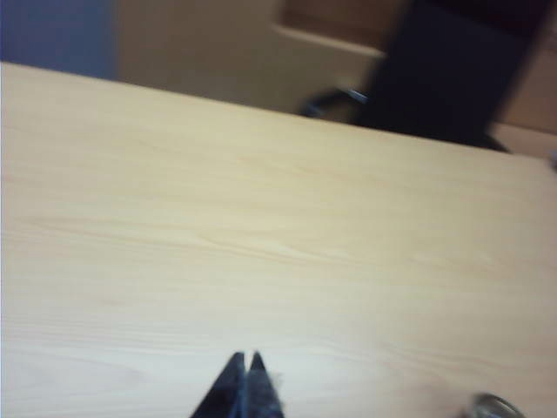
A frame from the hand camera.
**Question:** is the point at [359, 221] nearer to camera compared to the point at [261, 31]
Reply YES or NO.
**Answer:** YES

**Question:** is the point at [536, 133] nearer to camera compared to the point at [444, 351]
Reply YES or NO.
**Answer:** NO

**Question:** is the point at [296, 51] nearer to camera compared to the point at [97, 254]
Reply YES or NO.
**Answer:** NO

